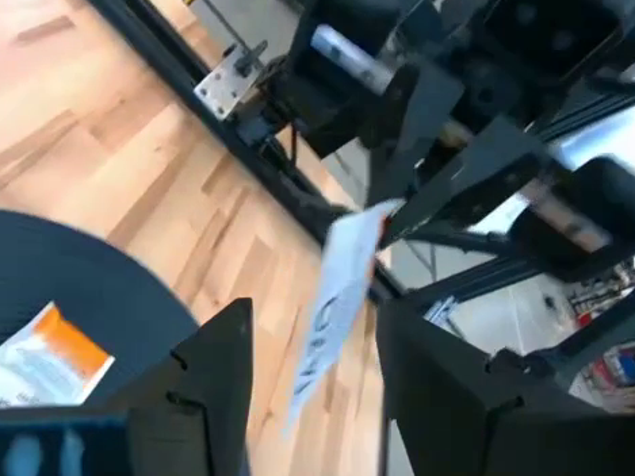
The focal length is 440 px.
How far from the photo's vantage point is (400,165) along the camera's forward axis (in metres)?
0.184

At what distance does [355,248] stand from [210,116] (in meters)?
0.457

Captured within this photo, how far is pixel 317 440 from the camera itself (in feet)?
1.509

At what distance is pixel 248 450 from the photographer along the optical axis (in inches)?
15.11

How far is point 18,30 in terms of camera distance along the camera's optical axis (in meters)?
0.375

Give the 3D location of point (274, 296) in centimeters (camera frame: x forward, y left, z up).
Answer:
(50.3, 5.1, -6.8)

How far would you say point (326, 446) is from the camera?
0.467 m

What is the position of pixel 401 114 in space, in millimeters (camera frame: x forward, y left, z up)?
(206, -38, 57)

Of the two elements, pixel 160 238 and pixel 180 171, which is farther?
pixel 180 171

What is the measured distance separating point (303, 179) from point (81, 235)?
339mm

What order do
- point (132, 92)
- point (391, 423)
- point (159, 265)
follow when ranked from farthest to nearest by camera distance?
point (391, 423)
point (132, 92)
point (159, 265)

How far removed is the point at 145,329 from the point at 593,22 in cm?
34.1

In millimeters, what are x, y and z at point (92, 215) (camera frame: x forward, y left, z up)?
(357, 191, 19)

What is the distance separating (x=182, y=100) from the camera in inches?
20.46

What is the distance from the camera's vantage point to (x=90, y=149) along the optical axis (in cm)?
38.3

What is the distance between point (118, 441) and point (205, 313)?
1.284ft

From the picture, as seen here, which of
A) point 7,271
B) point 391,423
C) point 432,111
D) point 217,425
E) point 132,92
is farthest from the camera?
point 391,423

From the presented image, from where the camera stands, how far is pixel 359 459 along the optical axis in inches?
19.69

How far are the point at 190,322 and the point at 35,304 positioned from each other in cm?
13.3

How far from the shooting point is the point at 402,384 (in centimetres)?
9.1

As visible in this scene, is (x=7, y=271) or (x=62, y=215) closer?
(x=7, y=271)

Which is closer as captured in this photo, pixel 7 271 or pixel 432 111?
pixel 432 111
